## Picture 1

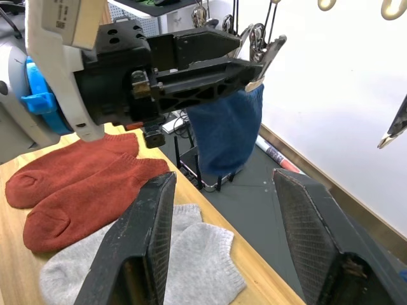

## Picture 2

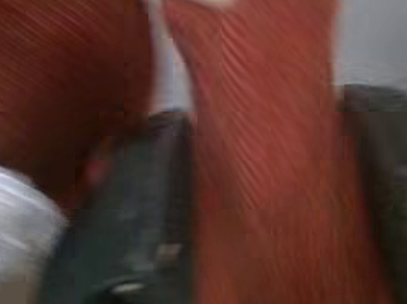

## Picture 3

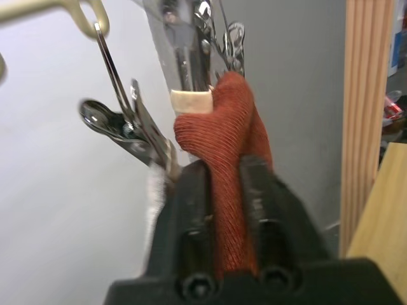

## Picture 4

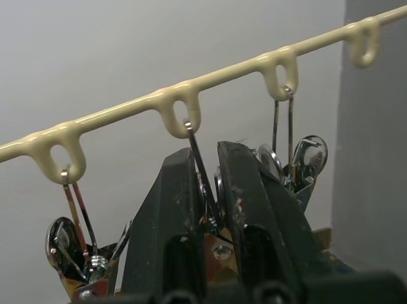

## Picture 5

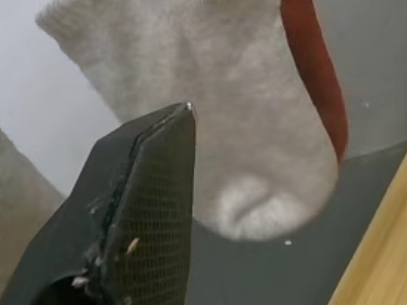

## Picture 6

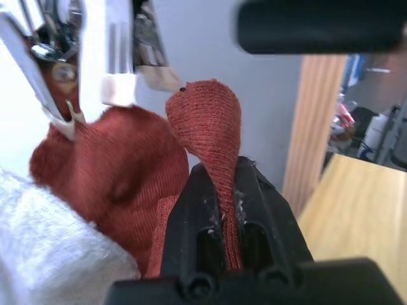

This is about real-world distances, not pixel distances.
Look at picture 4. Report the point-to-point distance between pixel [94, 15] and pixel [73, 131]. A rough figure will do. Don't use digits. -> Sixty centimetres
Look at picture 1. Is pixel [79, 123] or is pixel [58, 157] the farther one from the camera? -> Pixel [58, 157]
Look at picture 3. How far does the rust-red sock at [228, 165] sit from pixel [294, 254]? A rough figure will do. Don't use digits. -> Four centimetres
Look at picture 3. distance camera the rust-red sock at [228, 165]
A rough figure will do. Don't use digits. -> Nine centimetres
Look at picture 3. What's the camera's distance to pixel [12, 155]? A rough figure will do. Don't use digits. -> Fifty-six centimetres
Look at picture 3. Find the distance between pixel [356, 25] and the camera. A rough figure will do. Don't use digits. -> Twenty-seven centimetres
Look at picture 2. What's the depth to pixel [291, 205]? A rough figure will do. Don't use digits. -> Eight centimetres
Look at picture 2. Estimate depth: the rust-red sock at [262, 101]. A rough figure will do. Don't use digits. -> Eight centimetres
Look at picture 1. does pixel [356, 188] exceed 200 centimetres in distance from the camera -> No
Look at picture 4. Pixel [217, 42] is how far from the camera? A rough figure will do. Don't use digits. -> Seventy-two centimetres
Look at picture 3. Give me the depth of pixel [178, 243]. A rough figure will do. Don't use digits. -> Seven centimetres
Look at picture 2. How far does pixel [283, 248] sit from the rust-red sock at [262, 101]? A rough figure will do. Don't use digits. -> Two centimetres
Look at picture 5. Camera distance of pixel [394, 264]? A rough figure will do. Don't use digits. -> Thirty centimetres
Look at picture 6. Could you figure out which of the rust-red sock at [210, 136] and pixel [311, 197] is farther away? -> Pixel [311, 197]
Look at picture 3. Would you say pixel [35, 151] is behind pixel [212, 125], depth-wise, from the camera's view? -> Yes
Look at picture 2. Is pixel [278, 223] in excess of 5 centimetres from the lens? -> Yes
